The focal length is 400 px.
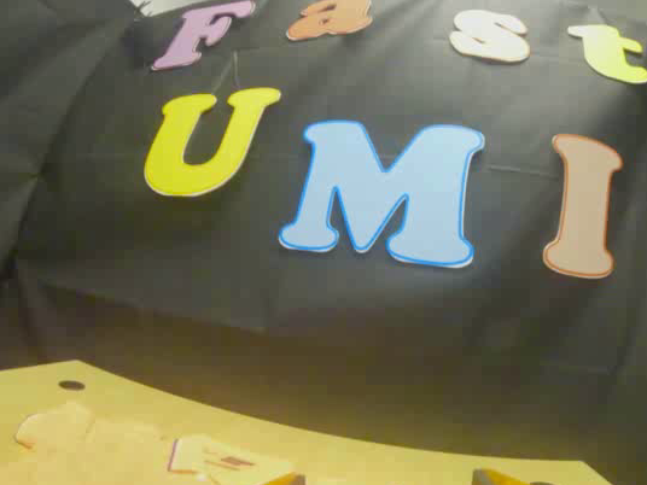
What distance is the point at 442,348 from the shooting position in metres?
0.58

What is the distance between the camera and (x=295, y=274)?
688 mm

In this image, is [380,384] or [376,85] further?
[376,85]

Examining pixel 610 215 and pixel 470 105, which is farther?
pixel 470 105

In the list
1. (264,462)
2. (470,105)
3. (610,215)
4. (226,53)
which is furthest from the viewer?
(226,53)

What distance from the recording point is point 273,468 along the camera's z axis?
41.2 centimetres

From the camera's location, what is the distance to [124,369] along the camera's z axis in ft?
2.37

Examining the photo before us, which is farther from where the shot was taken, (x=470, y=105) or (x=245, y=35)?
(x=245, y=35)

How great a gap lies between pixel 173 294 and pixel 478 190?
2.044ft

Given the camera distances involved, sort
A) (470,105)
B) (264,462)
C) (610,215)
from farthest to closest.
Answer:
(470,105), (610,215), (264,462)

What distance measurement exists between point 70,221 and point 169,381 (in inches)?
22.00

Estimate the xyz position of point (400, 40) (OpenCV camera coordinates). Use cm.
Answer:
(15.6, -57.4, 81.8)

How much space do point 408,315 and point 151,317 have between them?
51.6cm

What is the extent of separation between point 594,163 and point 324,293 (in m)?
0.58

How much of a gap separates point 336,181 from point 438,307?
32.3 centimetres

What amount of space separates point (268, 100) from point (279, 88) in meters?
0.05

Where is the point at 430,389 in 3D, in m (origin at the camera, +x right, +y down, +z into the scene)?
(0.172, 0.272, 0.574)

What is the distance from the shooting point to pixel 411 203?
0.67m

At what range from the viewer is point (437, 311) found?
23.73 inches

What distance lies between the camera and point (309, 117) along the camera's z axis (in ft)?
2.60

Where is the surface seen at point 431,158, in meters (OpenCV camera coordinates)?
(0.192, -0.182, 0.685)

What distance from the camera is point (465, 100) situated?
0.72 meters

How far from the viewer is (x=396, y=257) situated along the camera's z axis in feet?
2.12
